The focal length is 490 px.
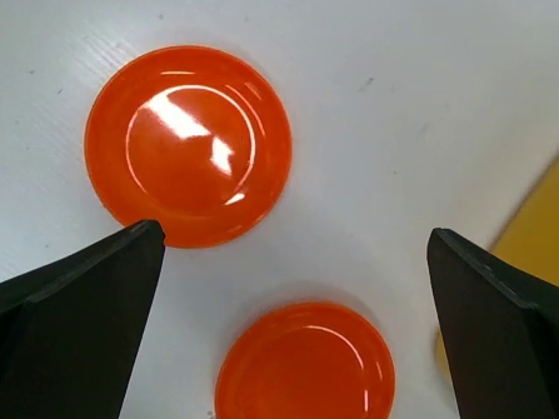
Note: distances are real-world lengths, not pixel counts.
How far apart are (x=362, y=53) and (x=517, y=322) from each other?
1.150ft

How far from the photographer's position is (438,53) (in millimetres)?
410

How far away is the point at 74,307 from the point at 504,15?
0.442 meters

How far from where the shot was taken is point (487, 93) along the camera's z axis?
0.422m

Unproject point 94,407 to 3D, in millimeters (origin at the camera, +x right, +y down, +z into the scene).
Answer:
(-40, 43, 112)

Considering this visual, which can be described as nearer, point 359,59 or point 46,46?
point 46,46

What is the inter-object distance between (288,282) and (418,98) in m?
0.192

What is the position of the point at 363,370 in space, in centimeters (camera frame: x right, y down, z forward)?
(7.2, 13.7, 42.3)

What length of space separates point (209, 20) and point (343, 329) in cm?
27.2

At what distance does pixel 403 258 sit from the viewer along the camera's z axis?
0.426 m

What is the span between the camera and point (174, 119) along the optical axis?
37.7 centimetres

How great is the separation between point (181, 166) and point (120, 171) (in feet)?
0.146

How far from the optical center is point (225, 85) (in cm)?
37.7

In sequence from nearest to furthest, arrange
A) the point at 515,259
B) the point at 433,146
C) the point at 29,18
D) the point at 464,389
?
1. the point at 464,389
2. the point at 29,18
3. the point at 515,259
4. the point at 433,146

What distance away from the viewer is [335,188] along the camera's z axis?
1.341ft

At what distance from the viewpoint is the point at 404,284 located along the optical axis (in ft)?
1.408

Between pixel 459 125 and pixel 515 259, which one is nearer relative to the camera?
pixel 515 259

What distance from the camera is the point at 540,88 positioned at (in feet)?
1.411

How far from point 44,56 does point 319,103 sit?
0.208 metres

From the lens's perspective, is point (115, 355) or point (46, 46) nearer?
point (115, 355)

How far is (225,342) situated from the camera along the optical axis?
16.07 inches

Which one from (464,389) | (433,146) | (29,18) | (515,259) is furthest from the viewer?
(433,146)

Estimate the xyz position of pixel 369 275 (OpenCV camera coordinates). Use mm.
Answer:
(78, 57, 423)
